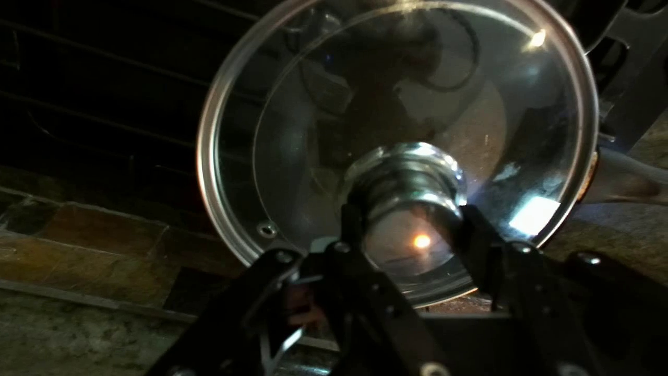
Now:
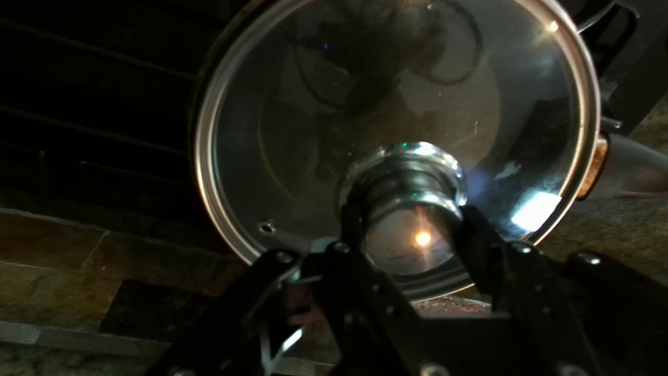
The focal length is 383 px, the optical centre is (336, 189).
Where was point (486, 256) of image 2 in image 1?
on the gripper
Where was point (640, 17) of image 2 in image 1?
[629, 48]
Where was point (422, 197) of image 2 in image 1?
moved
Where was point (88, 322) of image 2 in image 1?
[155, 300]
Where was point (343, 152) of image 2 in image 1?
moved
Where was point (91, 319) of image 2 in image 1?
[157, 297]
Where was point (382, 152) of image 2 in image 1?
moved
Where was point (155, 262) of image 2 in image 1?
[207, 254]
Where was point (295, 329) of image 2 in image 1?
on the gripper
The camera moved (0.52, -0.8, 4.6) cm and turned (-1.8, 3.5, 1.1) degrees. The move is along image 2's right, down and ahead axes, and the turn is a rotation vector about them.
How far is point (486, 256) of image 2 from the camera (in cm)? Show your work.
In image 1: it moves with the camera, so can't triangulate
Depth: about 13.3 cm
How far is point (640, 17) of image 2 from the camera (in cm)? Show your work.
In image 1: (629, 48)
Lens distortion: small
Without the rotation = (629, 48) rotated by (1.8, -3.5, -1.1) degrees = (594, 35)
Shift in x = 594 - 640 = -46 px
Pixels from centre = 594 - 336 = 258 px
Depth = (focal length * move right - pixels from centre * move ahead) / shift = (383 * 0.52 - 258 * 4.6) / (-46) = (199.16 - 1186.8) / (-46) = -987.64 / (-46) = 21.5 cm
